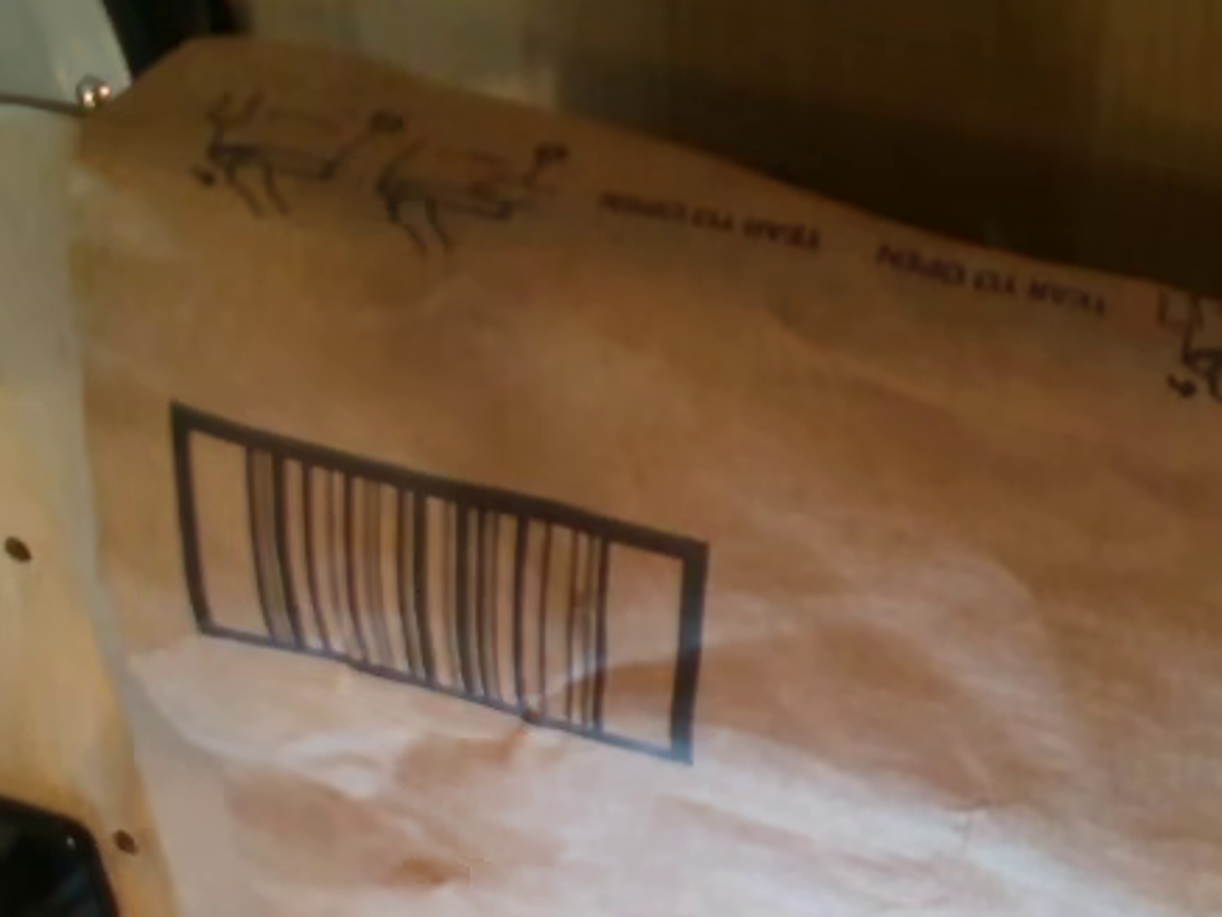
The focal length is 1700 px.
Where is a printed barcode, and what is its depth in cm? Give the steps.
Location: (437, 577)
Opposite edges: (178, 516), (700, 654)
Span in pixels = √((700 - 178)² + (654 - 516)²) = 540 px
Real span ≈ 7.4 cm
Depth = focal length · real span / span in pixels = 1700 · 7.4 / 540 = 23.3 cm
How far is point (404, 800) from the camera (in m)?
0.27
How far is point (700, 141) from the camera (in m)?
0.29
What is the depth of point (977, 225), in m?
0.28
